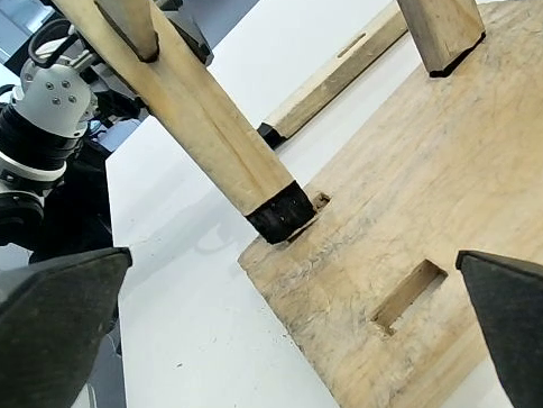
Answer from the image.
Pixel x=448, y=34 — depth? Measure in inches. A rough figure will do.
8 in

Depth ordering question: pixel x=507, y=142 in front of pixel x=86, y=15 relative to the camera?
yes

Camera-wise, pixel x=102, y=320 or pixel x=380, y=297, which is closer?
pixel x=102, y=320

